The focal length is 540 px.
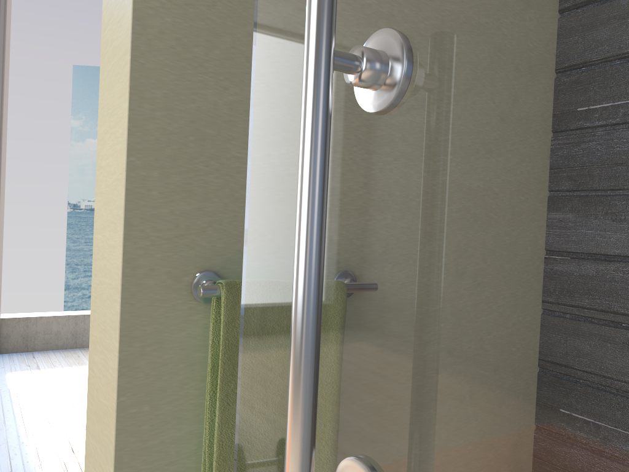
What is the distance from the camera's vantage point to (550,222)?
21 centimetres

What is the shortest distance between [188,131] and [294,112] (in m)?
0.39

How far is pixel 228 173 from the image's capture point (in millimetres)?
775

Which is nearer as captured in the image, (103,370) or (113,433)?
(113,433)

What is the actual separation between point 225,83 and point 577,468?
2.22ft

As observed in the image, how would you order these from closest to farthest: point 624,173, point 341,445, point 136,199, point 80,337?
point 624,173 → point 341,445 → point 136,199 → point 80,337

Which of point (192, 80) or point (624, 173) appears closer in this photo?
point (624, 173)

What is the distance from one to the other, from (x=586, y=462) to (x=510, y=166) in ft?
0.38

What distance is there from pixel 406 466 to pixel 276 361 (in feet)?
0.48

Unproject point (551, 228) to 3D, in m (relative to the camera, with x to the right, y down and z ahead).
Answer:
(0.09, 0.00, 0.21)

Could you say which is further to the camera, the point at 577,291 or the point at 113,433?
the point at 113,433

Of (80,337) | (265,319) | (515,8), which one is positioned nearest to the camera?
(515,8)

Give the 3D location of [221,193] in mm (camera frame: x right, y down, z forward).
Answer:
(-132, -60, 771)

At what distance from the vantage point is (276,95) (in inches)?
16.2

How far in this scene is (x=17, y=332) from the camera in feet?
13.0

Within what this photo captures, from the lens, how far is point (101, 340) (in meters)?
0.79

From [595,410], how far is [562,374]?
0.02 meters

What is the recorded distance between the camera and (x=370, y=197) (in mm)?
311

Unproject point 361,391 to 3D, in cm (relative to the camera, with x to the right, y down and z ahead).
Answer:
(3, 9, 31)

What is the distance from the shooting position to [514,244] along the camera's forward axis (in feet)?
0.75

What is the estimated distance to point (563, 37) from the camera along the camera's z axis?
0.21 meters

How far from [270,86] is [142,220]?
363 millimetres

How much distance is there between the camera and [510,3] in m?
0.23
